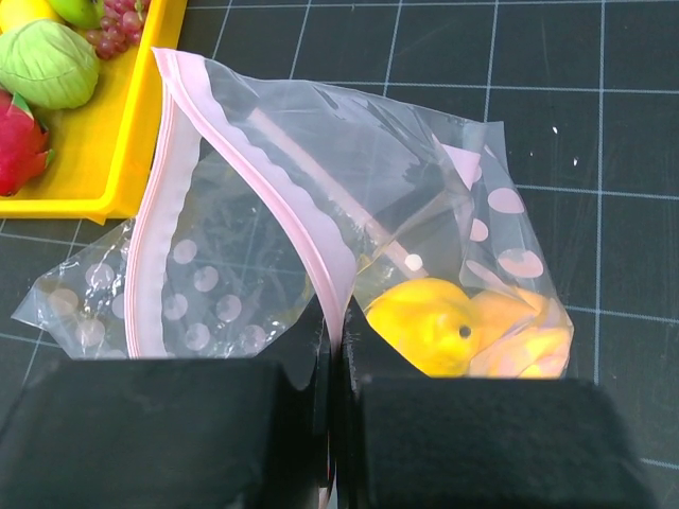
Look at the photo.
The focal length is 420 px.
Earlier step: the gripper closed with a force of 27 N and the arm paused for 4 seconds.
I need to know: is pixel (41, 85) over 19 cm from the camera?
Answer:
yes
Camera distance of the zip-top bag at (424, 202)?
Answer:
around 35.7 cm
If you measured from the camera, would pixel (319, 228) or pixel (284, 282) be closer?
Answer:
pixel (319, 228)
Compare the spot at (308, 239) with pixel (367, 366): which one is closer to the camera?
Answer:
pixel (367, 366)
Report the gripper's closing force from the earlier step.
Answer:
The gripper closed with a force of 27 N.
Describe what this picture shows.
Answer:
A dark gripper holds the edge of a clear polka-dot zip-top bag with a yellow object inside, above a dark gridded mat beside a yellow tray of toy-like produce.
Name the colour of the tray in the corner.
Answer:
Yellow
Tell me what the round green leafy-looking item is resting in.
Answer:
A tray
